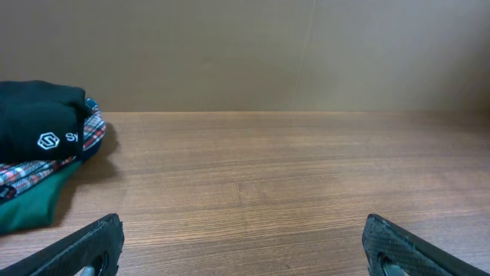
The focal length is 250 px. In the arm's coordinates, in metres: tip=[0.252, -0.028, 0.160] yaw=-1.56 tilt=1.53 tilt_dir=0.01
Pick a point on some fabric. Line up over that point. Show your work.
Fabric: at (27, 211)
Where the gripper would land: below the image
Offset right in the image ~ -0.235 m
Offset up in the image ~ 0.135 m
Image right, in the arm's axes = (cos(yaw), sin(yaw)) = (cos(-1.56), sin(-1.56)) = (0.011, -1.000)
Image up, in the arm's axes = (-sin(yaw), cos(yaw)) = (1.000, 0.011)
Move = offset right * image right + offset up * image up = -0.235 * (0.011, -1.000) + 0.135 * (1.000, 0.011) = (0.132, 0.236) m
New position = tip + move = (0.252, -0.028) + (0.132, 0.236) = (0.384, 0.208) m
Length of the move = sqrt(0.132**2 + 0.236**2) = 0.270 m
Lined up before the move (within 0.02 m)? 0.270 >= 0.02, so no
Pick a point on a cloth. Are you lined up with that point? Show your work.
Cloth: at (44, 111)
Where the gripper would land: below the image
Offset right in the image ~ -0.271 m
Offset up in the image ~ 0.245 m
Image right, in the arm's axes = (cos(yaw), sin(yaw)) = (cos(-1.56), sin(-1.56)) = (0.011, -1.000)
Image up, in the arm's axes = (-sin(yaw), cos(yaw)) = (1.000, 0.011)
Move = offset right * image right + offset up * image up = -0.271 * (0.011, -1.000) + 0.245 * (1.000, 0.011) = (0.242, 0.274) m
New position = tip + move = (0.252, -0.028) + (0.242, 0.274) = (0.494, 0.246) m
Length of the move = sqrt(0.242**2 + 0.274**2) = 0.366 m
Lined up (within 0.02 m)? 0.366 >= 0.02, so no
